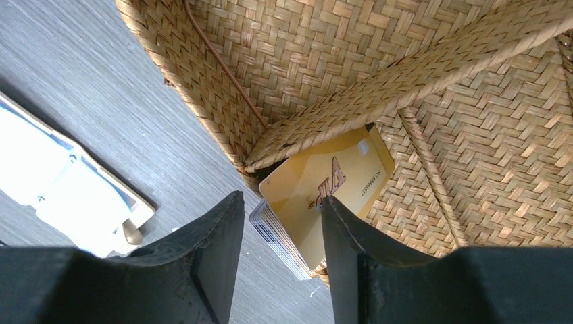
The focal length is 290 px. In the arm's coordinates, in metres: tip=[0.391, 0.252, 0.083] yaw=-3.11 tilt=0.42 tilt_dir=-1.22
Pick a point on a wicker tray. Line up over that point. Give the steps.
Wicker tray: pixel (324, 54)
Spot straight below the gripper: (282, 196)
Gap right in the picture ≈ 0.017 m
Gap up in the picture ≈ 0.061 m
Picture right, in the arm's axes = (cos(yaw), sin(yaw)) = (cos(-3.11), sin(-3.11)) = (-1.000, -0.032)
Picture up, in the arm's axes = (-sin(yaw), cos(yaw)) = (0.032, -1.000)
Move = gap right * picture right + gap up * picture up = 0.017 * (-1.000, -0.032) + 0.061 * (0.032, -1.000) = (-0.015, -0.062) m
Goal = tip + move = (0.391, 0.252) + (-0.015, -0.062) = (0.376, 0.190) m
Distance to move = sqrt((-0.015)^2 + (-0.062)^2) = 0.064 m
Already lined up (within 0.02 m)? 0.064 >= 0.02, so no
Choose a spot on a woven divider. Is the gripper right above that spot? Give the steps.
Woven divider: pixel (418, 74)
Spot straight below the gripper: (282, 196)
Gap right in the picture ≈ 0.061 m
Gap up in the picture ≈ 0.059 m
Picture right, in the arm's axes = (cos(yaw), sin(yaw)) = (cos(-3.11), sin(-3.11)) = (-1.000, -0.032)
Picture up, in the arm's axes = (-sin(yaw), cos(yaw)) = (0.032, -1.000)
Move = gap right * picture right + gap up * picture up = 0.061 * (-1.000, -0.032) + 0.059 * (0.032, -1.000) = (-0.059, -0.061) m
Goal = tip + move = (0.391, 0.252) + (-0.059, -0.061) = (0.332, 0.191) m
Distance to move = sqrt((-0.059)^2 + (-0.061)^2) = 0.085 m
Lined up (within 0.02 m)? 0.085 >= 0.02, so no
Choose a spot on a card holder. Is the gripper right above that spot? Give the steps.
Card holder: pixel (60, 182)
Spot straight below the gripper: (282, 196)
Gap right in the picture ≈ -0.208 m
Gap up in the picture ≈ -0.049 m (measured parallel to the ground, though from here the point appears above the landing spot)
Picture right, in the arm's axes = (cos(yaw), sin(yaw)) = (cos(-3.11), sin(-3.11)) = (-1.000, -0.032)
Picture up, in the arm's axes = (-sin(yaw), cos(yaw)) = (0.032, -1.000)
Move = gap right * picture right + gap up * picture up = -0.208 * (-1.000, -0.032) + (-0.049) * (0.032, -1.000) = (0.206, 0.056) m
Goal = tip + move = (0.391, 0.252) + (0.206, 0.056) = (0.597, 0.308) m
Distance to move = sqrt(0.206^2 + 0.056^2) = 0.213 m
Lined up (within 0.02 m)? 0.213 >= 0.02, so no
